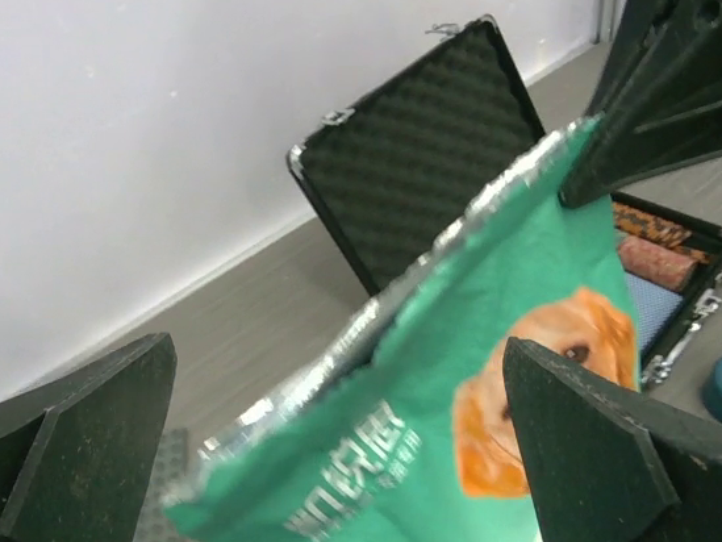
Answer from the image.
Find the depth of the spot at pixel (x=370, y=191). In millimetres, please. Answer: 580 mm
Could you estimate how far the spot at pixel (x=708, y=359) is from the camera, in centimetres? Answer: 53.8 cm
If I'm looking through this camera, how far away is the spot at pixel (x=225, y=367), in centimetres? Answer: 64.8 cm
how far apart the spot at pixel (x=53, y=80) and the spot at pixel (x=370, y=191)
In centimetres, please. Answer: 33.7 cm
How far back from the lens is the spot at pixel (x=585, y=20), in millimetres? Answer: 959 mm
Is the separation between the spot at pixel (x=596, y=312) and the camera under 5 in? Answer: Nope
